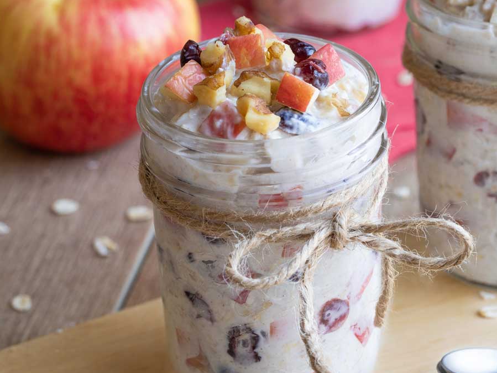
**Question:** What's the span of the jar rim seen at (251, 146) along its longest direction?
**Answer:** approximately 6.7cm

